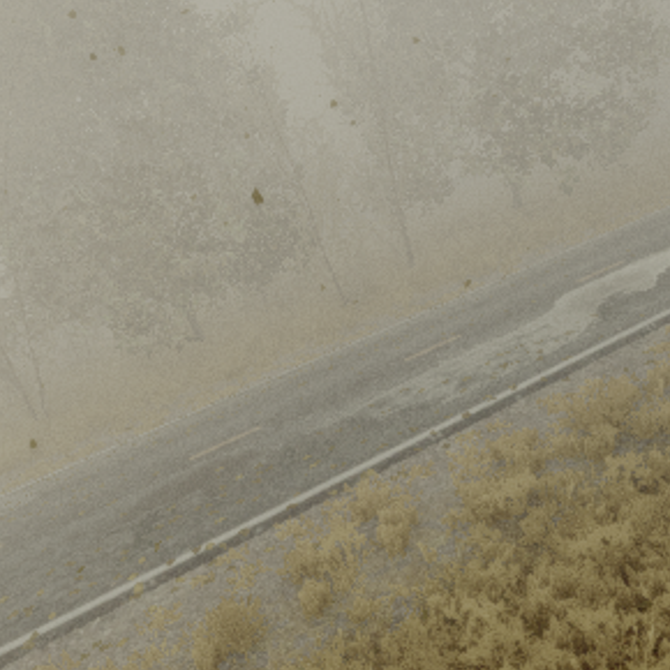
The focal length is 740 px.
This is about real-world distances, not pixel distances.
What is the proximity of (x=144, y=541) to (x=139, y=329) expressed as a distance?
11753 mm

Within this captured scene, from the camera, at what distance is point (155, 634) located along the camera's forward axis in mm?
8775

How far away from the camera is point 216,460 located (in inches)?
529

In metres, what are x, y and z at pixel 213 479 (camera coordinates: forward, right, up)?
(12.61, -2.07, -2.53)

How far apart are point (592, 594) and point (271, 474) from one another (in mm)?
6314

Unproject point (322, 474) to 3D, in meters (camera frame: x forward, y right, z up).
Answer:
(11.55, -0.19, -2.25)

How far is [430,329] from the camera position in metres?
17.8

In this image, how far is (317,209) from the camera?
24356 millimetres

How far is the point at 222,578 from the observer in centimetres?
963

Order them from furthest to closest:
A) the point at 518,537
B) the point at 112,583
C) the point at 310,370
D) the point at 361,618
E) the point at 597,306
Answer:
the point at 310,370 → the point at 597,306 → the point at 112,583 → the point at 518,537 → the point at 361,618

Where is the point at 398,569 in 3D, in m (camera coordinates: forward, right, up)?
(8.50, 0.77, -2.83)

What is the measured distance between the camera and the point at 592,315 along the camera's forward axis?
1501cm

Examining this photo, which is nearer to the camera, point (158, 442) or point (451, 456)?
point (451, 456)

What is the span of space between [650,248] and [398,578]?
13.6 metres

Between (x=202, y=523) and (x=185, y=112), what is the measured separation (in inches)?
659

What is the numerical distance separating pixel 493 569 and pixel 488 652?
133cm

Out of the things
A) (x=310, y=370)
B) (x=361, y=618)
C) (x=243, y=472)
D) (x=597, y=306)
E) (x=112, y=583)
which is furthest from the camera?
(x=310, y=370)

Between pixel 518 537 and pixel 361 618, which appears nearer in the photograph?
pixel 361 618

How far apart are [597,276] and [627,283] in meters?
1.34

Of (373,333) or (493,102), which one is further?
(493,102)

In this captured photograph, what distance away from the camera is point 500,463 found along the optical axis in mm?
10403

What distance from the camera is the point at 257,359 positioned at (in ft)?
72.1
